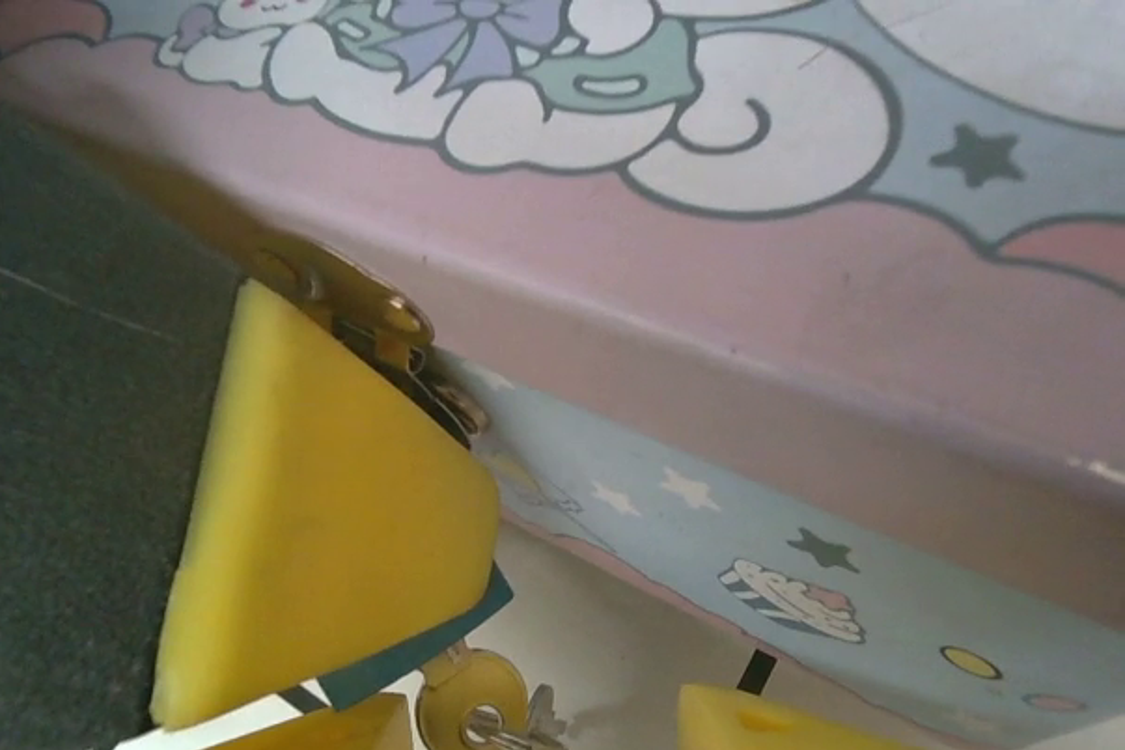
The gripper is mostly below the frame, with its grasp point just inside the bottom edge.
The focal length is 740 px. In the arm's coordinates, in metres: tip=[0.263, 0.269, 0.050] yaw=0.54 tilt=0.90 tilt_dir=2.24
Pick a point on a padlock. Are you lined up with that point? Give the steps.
Padlock: pixel (472, 702)
Spot straight below the gripper: (579, 743)
Gap right in the image ~ -0.009 m
Gap up in the image ~ 0.003 m
Image right, in the arm's axes = (cos(yaw), sin(yaw)) = (cos(0.54), sin(0.54)) = (0.858, 0.514)
Image up, in the arm's axes = (-sin(yaw), cos(yaw)) = (-0.514, 0.858)
Move = gap right * image right + gap up * image up = -0.009 * (0.858, 0.514) + 0.003 * (-0.514, 0.858) = (-0.009, -0.002) m
New position = tip + move = (0.263, 0.269) + (-0.009, -0.002) = (0.254, 0.267) m
Distance to move = sqrt((-0.009)**2 + (-0.002)**2) = 0.009 m
Lined up (within 0.02 m)? 0.009 < 0.02, so yes
